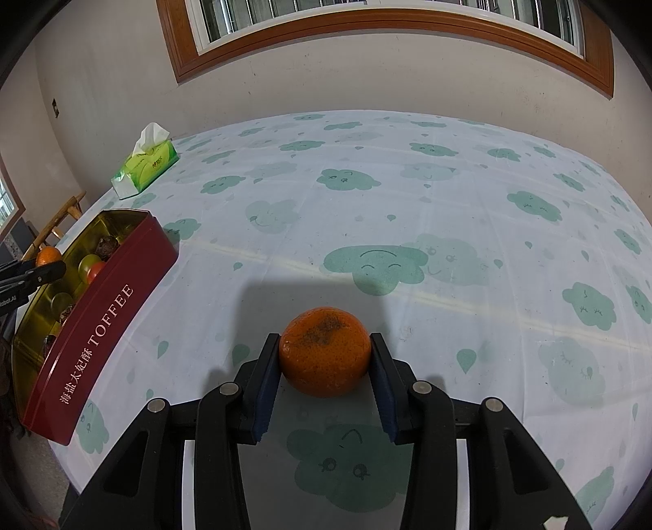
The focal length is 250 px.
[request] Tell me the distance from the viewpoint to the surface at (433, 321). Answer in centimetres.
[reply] 13.0 cm
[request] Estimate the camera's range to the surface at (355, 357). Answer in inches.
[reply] 3.8 in
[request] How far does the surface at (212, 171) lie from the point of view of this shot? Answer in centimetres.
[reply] 32.9 cm
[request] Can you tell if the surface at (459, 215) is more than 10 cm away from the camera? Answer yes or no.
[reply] yes
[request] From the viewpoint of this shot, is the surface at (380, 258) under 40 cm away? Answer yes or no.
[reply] yes
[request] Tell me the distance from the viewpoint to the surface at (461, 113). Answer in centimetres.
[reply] 50.0 cm
